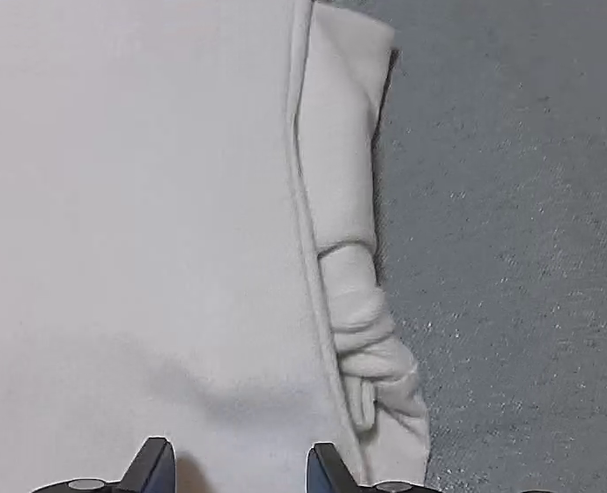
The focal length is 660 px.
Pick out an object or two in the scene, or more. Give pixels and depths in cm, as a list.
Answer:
- tucked sleeve (354, 204): 18.7 cm

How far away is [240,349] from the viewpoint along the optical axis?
165mm

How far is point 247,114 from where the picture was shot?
22.1 cm

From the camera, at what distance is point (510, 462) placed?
0.650 feet

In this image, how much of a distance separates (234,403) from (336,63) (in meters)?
0.132

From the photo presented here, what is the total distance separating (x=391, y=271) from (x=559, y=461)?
0.088 metres

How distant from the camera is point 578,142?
0.252 m

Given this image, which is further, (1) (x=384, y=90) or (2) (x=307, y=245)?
(1) (x=384, y=90)

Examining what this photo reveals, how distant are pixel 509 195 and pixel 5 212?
7.27 inches

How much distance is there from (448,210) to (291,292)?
0.308 feet

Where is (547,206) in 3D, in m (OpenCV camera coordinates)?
(0.093, -0.016, 0.239)

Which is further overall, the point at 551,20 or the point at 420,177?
the point at 551,20

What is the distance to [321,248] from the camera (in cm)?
17.6

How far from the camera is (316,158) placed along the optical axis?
0.689ft

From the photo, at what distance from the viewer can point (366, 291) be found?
0.172 meters

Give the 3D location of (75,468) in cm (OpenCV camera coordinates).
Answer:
(-5.9, 5.8, 15.8)

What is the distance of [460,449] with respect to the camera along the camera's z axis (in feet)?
0.660

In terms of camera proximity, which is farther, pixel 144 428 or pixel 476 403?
pixel 476 403
